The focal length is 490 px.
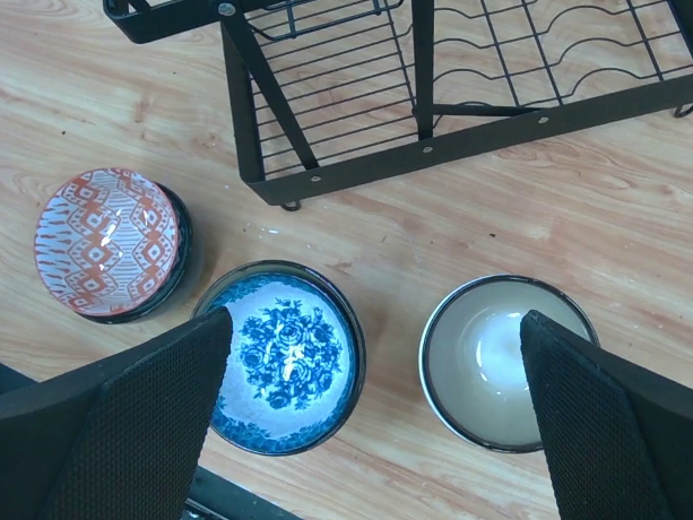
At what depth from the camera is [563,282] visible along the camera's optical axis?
1.305 ft

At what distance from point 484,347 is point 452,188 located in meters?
0.175

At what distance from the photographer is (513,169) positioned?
0.431m

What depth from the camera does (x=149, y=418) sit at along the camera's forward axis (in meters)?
0.106

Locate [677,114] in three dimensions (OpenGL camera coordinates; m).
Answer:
(0.297, 0.131, -0.406)

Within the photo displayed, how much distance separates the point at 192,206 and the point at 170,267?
121 mm

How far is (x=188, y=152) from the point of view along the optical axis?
0.510 meters

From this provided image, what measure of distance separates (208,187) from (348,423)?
0.865 feet

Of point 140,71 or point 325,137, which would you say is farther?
point 140,71

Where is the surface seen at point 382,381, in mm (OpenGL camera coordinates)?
(31, -103, -411)

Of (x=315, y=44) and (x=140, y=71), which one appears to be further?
(x=140, y=71)

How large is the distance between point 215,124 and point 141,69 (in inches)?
4.69

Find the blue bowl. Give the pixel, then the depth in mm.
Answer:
(285, 353), 378 mm

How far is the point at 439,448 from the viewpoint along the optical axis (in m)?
0.388

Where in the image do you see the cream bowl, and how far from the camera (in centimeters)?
[490,365], 31.6 centimeters

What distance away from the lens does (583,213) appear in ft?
1.338

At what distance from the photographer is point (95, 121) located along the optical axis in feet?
1.785

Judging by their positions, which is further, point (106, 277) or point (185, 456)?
point (106, 277)

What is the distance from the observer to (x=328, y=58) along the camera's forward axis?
501mm
